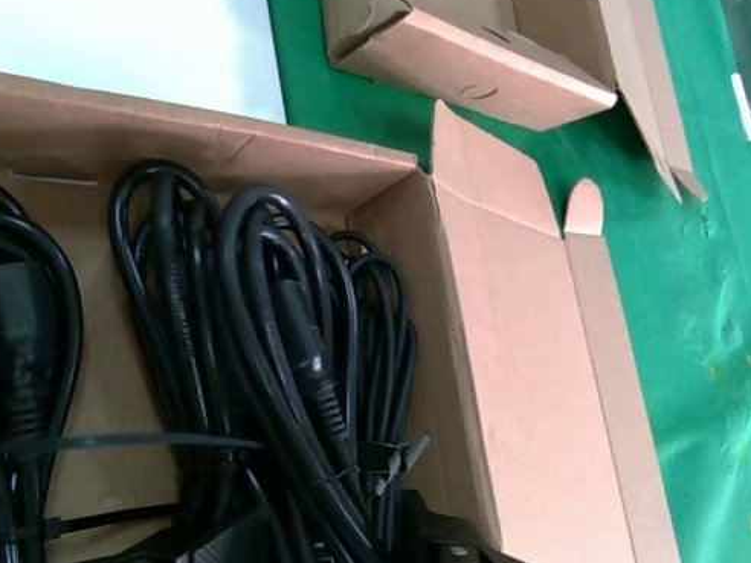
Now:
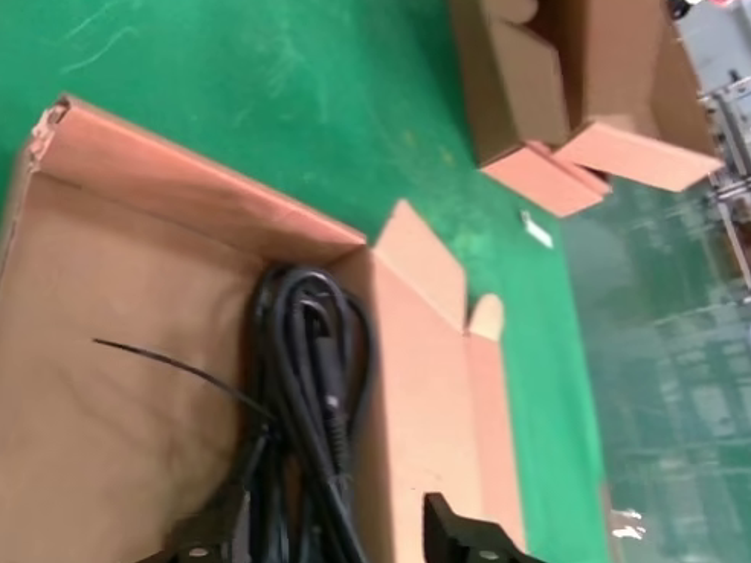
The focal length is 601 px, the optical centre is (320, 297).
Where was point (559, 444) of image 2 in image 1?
[696, 36]
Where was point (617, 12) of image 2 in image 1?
out of view
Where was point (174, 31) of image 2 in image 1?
out of view
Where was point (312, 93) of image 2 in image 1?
out of view
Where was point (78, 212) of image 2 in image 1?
out of view
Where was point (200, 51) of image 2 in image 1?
out of view
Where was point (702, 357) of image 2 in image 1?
out of view
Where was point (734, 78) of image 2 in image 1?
out of view
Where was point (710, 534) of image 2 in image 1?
out of view
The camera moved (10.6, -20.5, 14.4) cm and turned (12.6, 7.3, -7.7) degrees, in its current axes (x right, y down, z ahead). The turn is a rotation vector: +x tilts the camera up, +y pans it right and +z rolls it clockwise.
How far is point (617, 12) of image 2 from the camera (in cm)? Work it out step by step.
Same point in image 1: out of view, so can't triangulate
Depth: about 42.6 cm
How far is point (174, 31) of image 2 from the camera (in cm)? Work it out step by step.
Same point in image 1: out of view, so can't triangulate
Depth: about 35.5 cm
